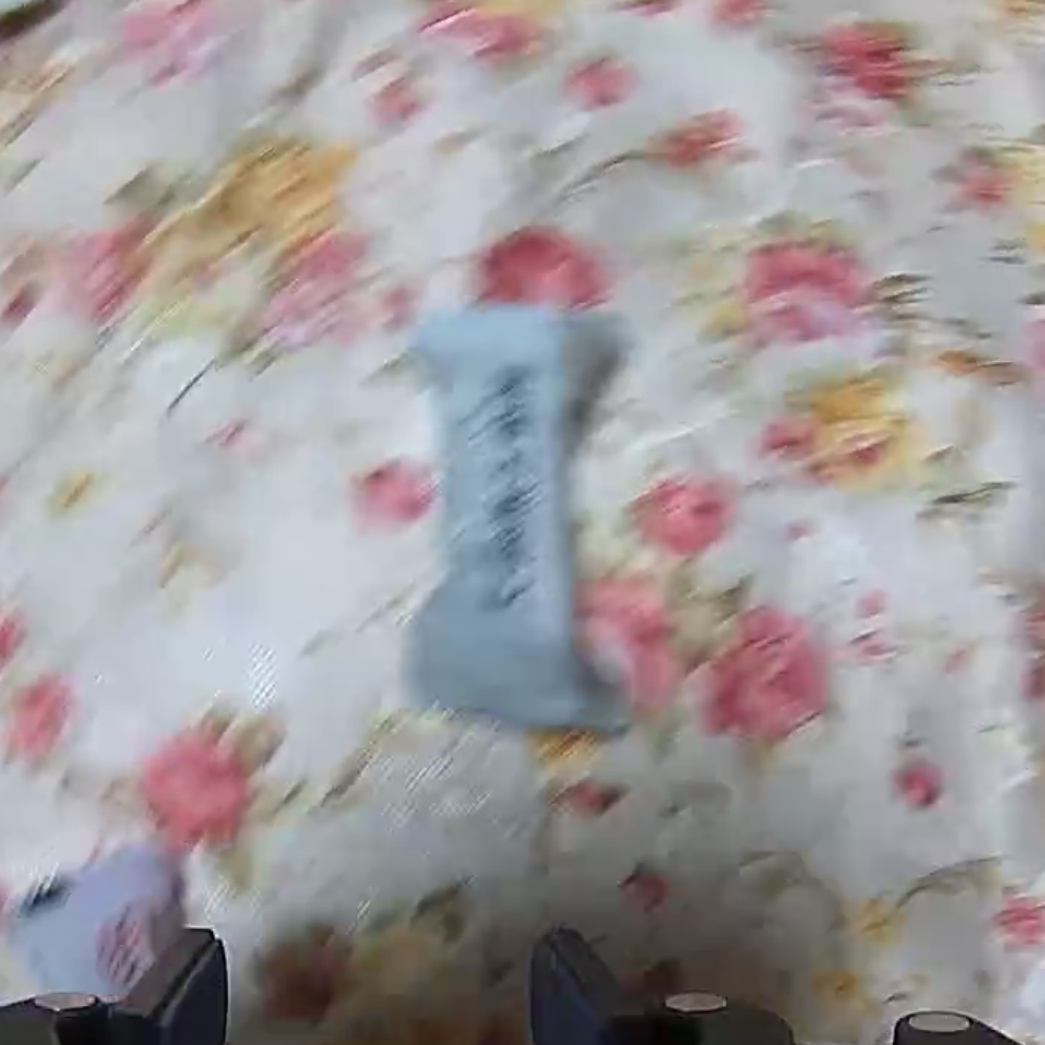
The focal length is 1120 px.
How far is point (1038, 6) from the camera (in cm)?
21.0
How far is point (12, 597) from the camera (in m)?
0.217
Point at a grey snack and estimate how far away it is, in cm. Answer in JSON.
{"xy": [519, 376], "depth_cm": 19.1}
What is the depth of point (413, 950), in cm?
19.9
